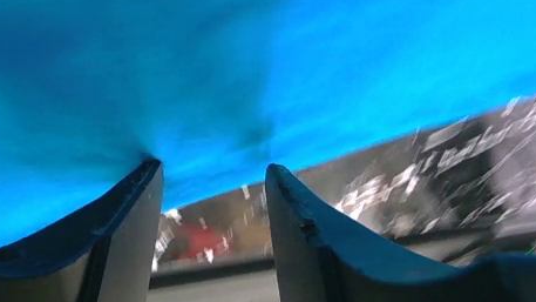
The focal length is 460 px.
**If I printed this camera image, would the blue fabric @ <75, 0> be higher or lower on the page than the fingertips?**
In the camera image, the blue fabric @ <75, 0> appears higher than the fingertips.

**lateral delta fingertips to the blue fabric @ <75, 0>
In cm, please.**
Measured left/right from the fingertips, the blue fabric @ <75, 0> sits 2.7 cm left.

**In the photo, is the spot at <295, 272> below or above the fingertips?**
The spot at <295, 272> appears below the fingertips in the photo.

